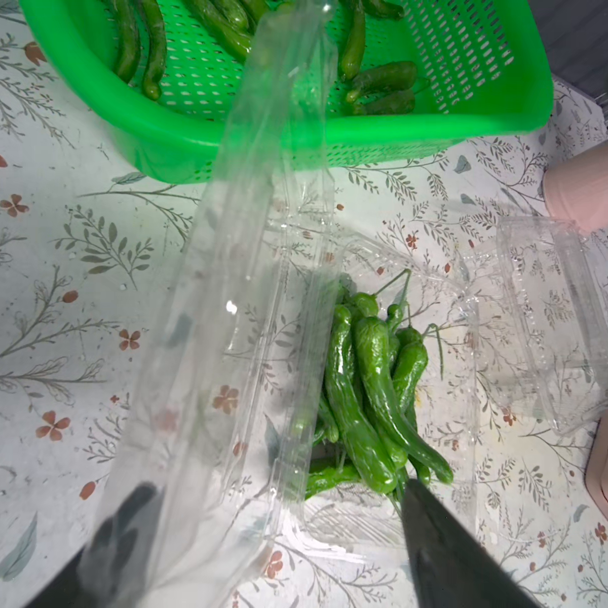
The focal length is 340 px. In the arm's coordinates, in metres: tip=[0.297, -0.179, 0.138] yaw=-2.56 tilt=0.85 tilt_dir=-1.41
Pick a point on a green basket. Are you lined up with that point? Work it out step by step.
Green basket: pixel (472, 43)
Where the gripper would land if lowered vertically: (189, 451)
Offset right in the image ≈ 0.220 m
Offset up in the image ≈ 0.327 m
Image right, in the arm's axes = (cos(yaw), sin(yaw)) = (cos(-2.56), sin(-2.56)) = (-0.836, -0.549)
Image up, in the arm's axes = (-sin(yaw), cos(yaw)) = (0.549, -0.836)
Move = offset right × image right + offset up × image up = 0.220 × (-0.836, -0.549) + 0.327 × (0.549, -0.836) = (-0.004, -0.394) m
Goal = tip + move = (0.297, -0.179) + (-0.004, -0.394) = (0.293, -0.573) m
Length of the move = √((-0.004)² + (-0.394)²) = 0.394 m
Lined up (within 0.02 m)? 0.394 ≥ 0.02, so no
